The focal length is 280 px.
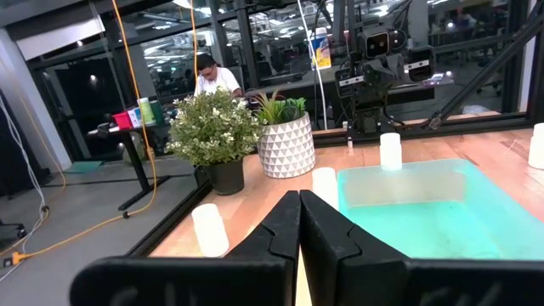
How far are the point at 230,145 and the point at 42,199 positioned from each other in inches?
174.07

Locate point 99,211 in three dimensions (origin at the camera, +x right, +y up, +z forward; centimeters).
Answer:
(-191.9, -61.0, 299.8)

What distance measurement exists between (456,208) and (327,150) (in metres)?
0.376

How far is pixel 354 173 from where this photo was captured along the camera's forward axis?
446 millimetres

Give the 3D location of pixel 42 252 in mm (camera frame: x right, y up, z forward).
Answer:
(-2045, -850, 2403)

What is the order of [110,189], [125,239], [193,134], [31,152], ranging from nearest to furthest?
[193,134] < [125,239] < [110,189] < [31,152]

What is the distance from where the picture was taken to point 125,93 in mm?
4018

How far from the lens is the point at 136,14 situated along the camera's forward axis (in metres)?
3.668

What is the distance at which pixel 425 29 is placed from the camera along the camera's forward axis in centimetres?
281.4

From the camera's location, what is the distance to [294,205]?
8.9 centimetres

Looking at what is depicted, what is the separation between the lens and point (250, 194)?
0.588 meters

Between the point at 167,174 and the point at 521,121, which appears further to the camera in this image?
the point at 167,174

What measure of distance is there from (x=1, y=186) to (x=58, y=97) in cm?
147.0

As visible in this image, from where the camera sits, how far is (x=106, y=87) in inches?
159.63

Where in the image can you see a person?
(213, 77)

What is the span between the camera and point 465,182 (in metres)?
0.392

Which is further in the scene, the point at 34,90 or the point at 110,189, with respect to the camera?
the point at 34,90

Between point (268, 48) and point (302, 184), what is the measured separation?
3101 mm
